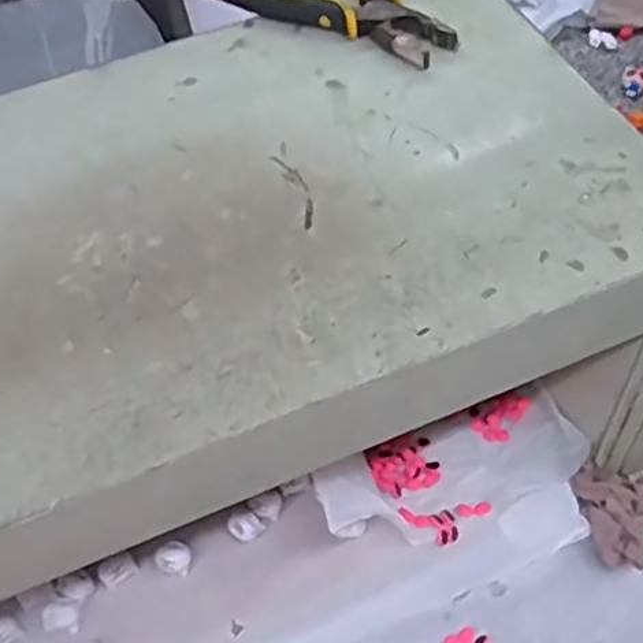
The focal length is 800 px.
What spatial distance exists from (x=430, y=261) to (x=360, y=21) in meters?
0.195

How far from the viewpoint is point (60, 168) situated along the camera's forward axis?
454 millimetres

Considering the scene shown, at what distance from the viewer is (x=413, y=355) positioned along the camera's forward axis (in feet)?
1.225

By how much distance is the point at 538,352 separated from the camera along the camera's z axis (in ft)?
1.455

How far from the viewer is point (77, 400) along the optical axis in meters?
0.368

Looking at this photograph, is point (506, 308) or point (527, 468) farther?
point (527, 468)

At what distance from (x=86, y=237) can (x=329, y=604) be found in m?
0.328

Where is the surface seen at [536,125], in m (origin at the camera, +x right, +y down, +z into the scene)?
(0.122, -0.111, 0.452)

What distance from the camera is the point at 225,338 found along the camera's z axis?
38.3 cm

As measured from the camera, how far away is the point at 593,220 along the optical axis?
0.411 metres

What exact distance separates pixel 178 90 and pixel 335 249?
166 mm

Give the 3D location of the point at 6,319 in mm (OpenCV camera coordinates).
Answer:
(-156, -1, 399)

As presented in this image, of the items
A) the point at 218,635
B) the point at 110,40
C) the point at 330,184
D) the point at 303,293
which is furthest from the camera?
the point at 110,40

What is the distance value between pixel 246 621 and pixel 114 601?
0.316 feet

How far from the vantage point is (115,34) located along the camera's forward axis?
3.242ft

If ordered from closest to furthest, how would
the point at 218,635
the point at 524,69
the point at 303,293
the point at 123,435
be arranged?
the point at 123,435 < the point at 303,293 < the point at 524,69 < the point at 218,635

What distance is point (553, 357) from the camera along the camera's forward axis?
0.442m

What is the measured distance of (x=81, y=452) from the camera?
0.354 m

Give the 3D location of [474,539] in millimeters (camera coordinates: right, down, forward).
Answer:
(115, 164, 608)

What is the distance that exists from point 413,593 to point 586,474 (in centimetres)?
15.7

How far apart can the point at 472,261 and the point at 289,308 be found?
95 millimetres

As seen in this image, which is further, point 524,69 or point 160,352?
point 524,69
